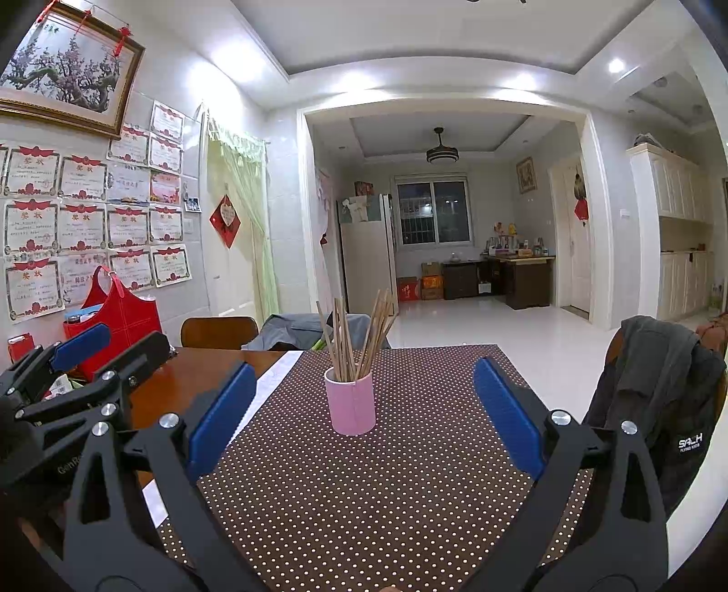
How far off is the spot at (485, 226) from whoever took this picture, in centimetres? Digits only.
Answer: 478.7
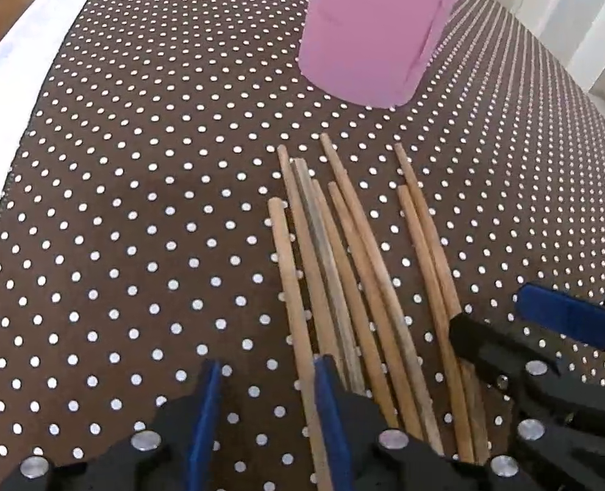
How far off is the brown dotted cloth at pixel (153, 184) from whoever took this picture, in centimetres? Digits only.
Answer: 15.7
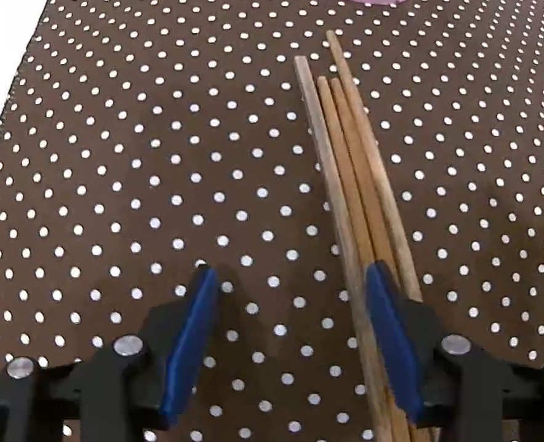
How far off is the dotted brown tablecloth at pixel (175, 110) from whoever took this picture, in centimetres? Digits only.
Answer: 15.5
